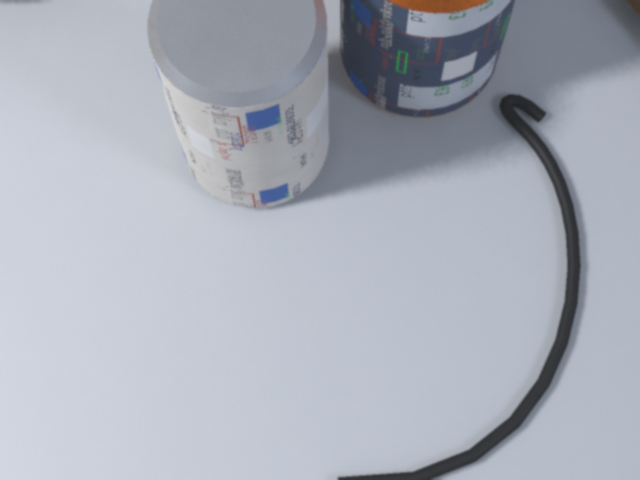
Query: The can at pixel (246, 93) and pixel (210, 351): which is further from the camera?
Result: Pixel (210, 351)
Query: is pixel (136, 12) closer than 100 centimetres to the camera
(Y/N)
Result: Y
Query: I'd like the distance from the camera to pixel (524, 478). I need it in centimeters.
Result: 52.2 centimetres
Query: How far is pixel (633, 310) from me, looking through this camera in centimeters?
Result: 54.3 centimetres
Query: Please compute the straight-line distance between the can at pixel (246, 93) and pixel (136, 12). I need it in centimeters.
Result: 16.7 centimetres
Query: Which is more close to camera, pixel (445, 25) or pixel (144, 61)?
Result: Pixel (445, 25)
